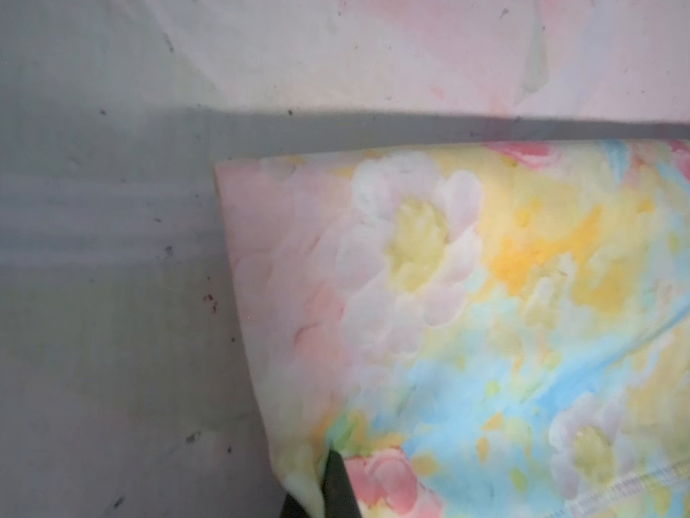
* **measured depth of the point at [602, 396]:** 13 cm
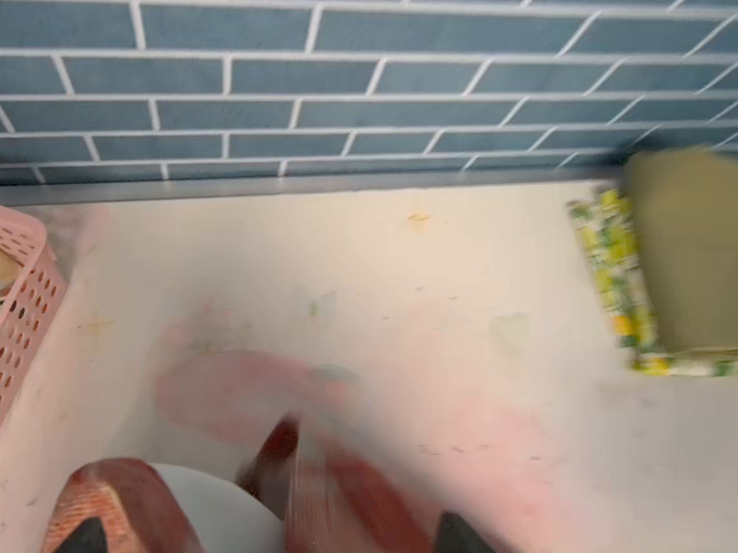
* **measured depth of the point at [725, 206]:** 59 cm
